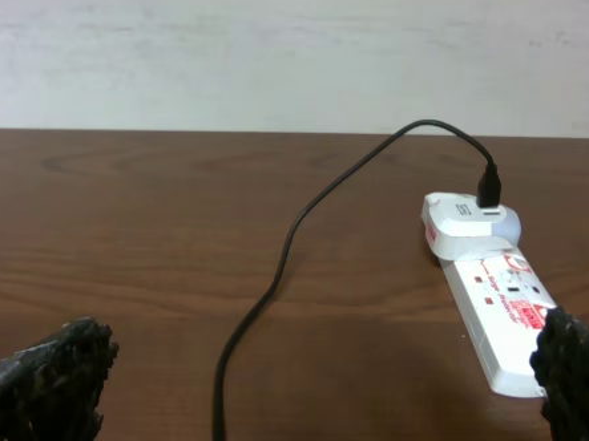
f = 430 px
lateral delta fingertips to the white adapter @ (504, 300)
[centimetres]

12.9 to the right

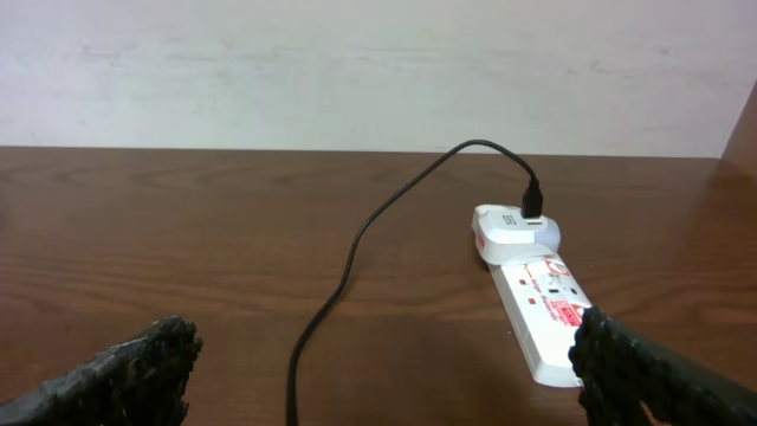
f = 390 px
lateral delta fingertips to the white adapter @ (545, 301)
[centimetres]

12.9 to the right

